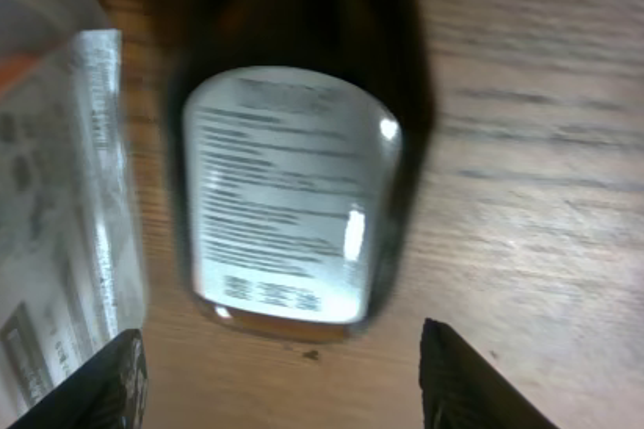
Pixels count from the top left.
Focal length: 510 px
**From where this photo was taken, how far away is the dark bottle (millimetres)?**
82 millimetres.

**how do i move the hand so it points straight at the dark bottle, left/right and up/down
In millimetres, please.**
Right 6 millimetres, up 46 millimetres.

